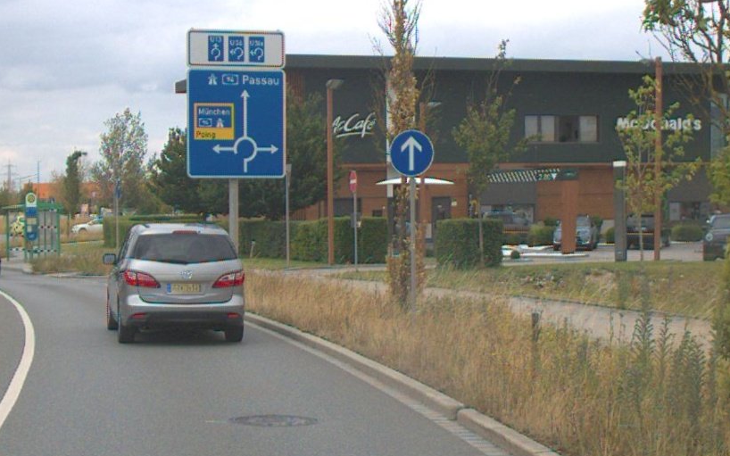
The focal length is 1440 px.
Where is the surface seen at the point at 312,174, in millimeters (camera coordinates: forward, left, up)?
(56741, 2058, 2021)

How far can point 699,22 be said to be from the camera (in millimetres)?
9570

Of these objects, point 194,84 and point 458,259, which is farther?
point 458,259

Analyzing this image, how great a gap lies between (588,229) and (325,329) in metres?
48.2

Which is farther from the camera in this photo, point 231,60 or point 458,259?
point 458,259

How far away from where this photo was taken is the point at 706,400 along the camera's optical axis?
10.1 meters

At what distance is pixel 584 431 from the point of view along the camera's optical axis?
373 inches

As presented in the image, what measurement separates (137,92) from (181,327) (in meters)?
16.7

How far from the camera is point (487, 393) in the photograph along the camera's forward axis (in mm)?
11870

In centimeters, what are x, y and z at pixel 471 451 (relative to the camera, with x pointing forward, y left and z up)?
(1007, -73, -148)

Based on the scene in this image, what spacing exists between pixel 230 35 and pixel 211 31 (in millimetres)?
2106

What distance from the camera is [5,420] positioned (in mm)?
11601

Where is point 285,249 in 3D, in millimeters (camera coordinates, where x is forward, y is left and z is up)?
(55543, 3080, -797)

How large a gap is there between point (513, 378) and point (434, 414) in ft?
2.58

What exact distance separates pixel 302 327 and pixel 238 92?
15.3m

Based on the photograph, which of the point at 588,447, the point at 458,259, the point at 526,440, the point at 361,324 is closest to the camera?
the point at 588,447

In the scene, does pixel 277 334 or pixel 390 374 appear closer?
pixel 390 374

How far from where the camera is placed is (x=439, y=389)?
1357 cm

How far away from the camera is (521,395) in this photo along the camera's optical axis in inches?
493

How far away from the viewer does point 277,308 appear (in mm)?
25621

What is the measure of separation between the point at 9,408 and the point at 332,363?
5.29 m

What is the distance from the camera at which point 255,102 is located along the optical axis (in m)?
36.1

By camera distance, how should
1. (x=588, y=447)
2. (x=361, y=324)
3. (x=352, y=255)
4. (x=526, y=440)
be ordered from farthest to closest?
(x=352, y=255) > (x=361, y=324) > (x=526, y=440) > (x=588, y=447)
